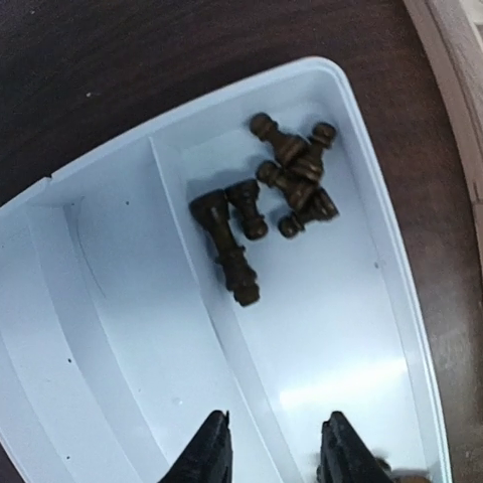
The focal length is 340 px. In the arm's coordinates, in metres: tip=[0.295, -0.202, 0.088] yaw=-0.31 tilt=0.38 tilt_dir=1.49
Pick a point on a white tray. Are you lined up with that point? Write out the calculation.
White tray: at (101, 334)
Spot straight below the gripper: (289, 347)
Offset right in the image ~ -0.108 m
Offset up in the image ~ 0.000 m
Image right, in the arm's axes = (cos(yaw), sin(yaw)) = (cos(-0.31), sin(-0.31)) = (0.952, -0.305)
Image up, in the arm's axes = (-sin(yaw), cos(yaw)) = (0.305, 0.952)
Move = offset right * image right + offset up * image up = -0.108 * (0.952, -0.305) + 0.000 * (0.305, 0.952) = (-0.103, 0.033) m
New position = tip + move = (0.295, -0.202) + (-0.103, 0.033) = (0.192, -0.169) m
Length of the move = sqrt((-0.103)**2 + 0.033**2) = 0.108 m
Lined up (within 0.02 m)? 0.108 >= 0.02, so no
